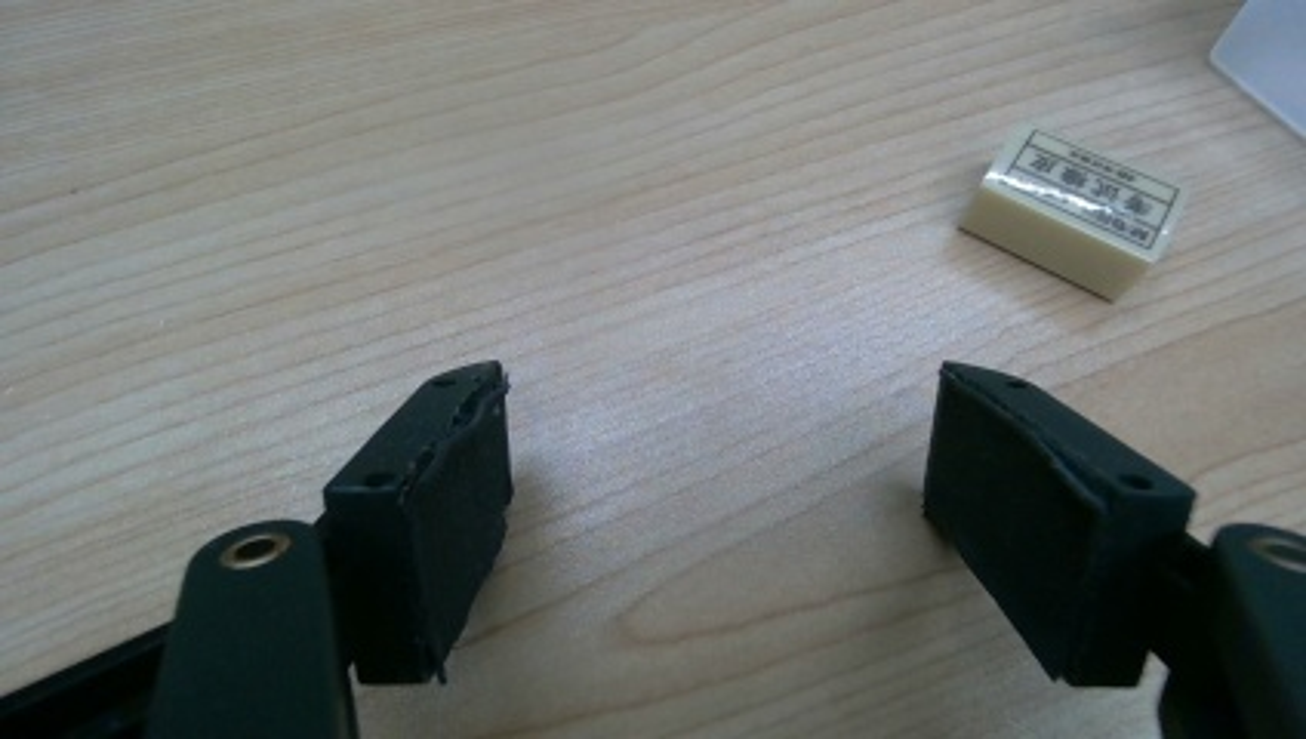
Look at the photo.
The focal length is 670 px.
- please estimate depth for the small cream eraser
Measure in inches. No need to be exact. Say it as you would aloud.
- Five inches.
